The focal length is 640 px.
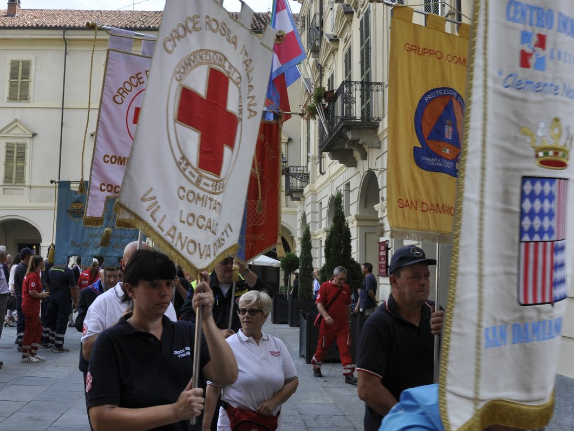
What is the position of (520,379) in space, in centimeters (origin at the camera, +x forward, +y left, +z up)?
(174, -62, -43)

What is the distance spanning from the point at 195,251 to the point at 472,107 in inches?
59.4

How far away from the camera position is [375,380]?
11.1ft

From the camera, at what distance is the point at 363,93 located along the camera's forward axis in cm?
1669

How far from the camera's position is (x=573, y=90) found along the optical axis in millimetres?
1845

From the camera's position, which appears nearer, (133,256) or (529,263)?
(529,263)

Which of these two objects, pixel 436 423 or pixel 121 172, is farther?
pixel 121 172

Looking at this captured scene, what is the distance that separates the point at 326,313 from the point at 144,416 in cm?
828

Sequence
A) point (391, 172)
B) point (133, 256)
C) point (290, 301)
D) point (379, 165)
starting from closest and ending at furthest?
1. point (133, 256)
2. point (391, 172)
3. point (379, 165)
4. point (290, 301)

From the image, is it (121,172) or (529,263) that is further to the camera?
(121,172)

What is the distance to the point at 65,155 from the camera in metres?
32.2

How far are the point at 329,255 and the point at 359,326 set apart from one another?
3633 mm

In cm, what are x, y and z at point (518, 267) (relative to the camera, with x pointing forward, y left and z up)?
(173, -61, -14)

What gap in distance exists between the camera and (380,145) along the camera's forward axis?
16175 mm

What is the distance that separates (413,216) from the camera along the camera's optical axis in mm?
4285

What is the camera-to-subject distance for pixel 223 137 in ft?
10.1

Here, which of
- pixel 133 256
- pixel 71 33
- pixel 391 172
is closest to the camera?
pixel 133 256

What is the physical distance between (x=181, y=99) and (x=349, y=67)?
17586 millimetres

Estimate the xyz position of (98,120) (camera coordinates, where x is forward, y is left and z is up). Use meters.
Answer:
(4.67, 1.39, 0.70)

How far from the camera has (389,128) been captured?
4.32 m

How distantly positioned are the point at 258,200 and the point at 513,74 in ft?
13.4

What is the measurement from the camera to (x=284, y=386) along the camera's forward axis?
430 centimetres

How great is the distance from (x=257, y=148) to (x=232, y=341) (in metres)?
1.98
